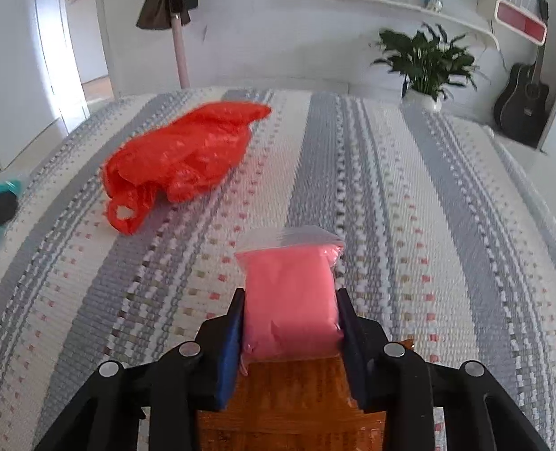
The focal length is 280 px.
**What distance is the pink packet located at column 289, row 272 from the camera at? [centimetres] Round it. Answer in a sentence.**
In this image, the depth of the pink packet located at column 289, row 272 is roughly 11 cm.

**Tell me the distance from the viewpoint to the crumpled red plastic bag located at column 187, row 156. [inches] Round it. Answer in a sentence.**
From where the picture was taken, the crumpled red plastic bag located at column 187, row 156 is about 7 in away.

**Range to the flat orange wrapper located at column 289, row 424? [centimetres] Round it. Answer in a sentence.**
The depth of the flat orange wrapper located at column 289, row 424 is 10 cm.

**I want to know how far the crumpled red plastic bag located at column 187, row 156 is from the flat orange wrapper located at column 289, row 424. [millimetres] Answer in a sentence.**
The real-world distance between the crumpled red plastic bag located at column 187, row 156 and the flat orange wrapper located at column 289, row 424 is approximately 164 mm.

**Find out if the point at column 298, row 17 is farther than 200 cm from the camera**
Nope

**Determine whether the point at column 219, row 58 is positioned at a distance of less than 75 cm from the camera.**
Nope

